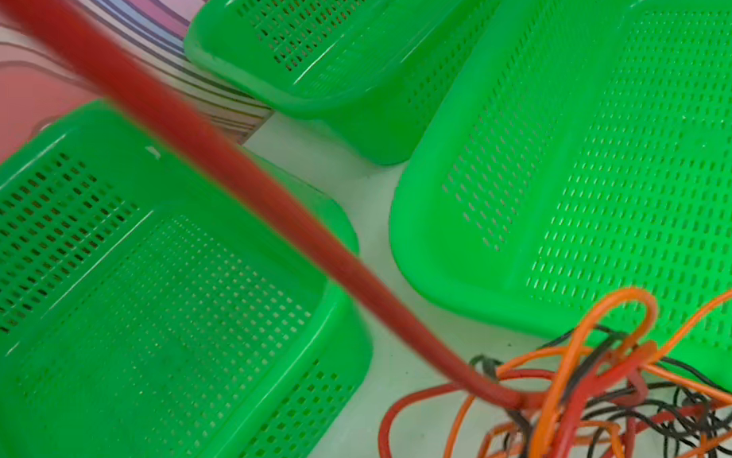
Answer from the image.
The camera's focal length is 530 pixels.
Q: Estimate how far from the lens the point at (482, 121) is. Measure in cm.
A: 32 centimeters
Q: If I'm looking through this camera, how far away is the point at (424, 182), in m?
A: 0.29 meters
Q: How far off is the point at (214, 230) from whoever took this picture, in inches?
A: 20 inches
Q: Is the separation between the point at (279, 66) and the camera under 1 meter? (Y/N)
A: Y
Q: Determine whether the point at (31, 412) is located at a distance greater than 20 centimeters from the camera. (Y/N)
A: Y
